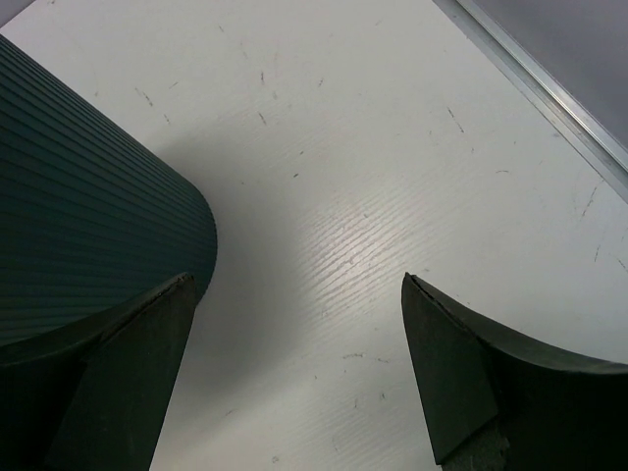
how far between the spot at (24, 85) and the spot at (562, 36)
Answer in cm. about 37.6 centimeters
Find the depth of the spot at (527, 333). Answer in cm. about 27.4 centimeters
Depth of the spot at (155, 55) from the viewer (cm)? about 40.7 centimeters
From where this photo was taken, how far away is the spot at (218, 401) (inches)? about 12.6 inches
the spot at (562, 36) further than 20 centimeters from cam yes
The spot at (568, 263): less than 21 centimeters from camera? no
